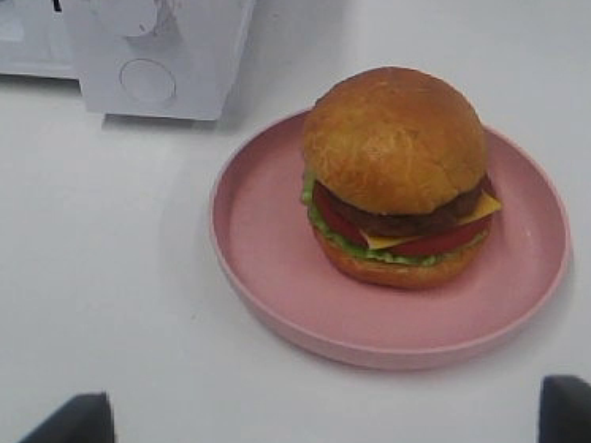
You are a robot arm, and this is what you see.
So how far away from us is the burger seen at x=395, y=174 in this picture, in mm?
402 mm

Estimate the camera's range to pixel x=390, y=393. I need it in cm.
40.5 cm

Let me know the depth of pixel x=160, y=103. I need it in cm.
52.6 cm

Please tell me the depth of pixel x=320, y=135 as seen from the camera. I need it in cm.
42.5 cm

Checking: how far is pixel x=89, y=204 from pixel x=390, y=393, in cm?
22.4 cm

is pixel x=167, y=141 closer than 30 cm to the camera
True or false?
false

